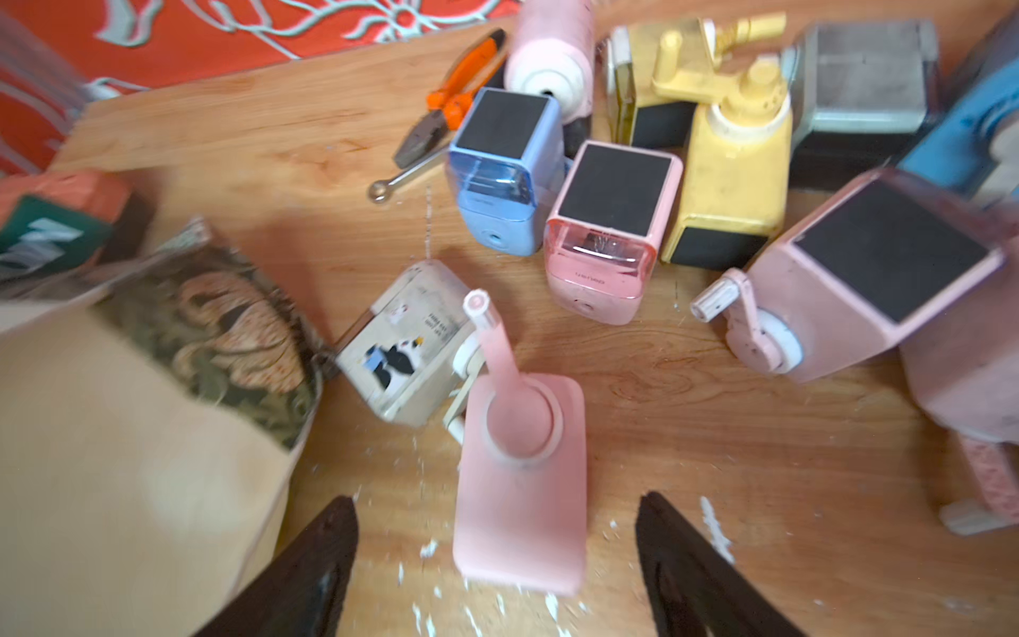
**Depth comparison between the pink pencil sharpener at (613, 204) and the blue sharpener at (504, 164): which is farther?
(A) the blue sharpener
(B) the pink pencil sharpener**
(A) the blue sharpener

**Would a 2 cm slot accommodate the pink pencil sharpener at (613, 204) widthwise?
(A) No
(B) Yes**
(A) No

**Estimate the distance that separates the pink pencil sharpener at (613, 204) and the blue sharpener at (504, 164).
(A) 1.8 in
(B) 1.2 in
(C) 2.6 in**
(C) 2.6 in

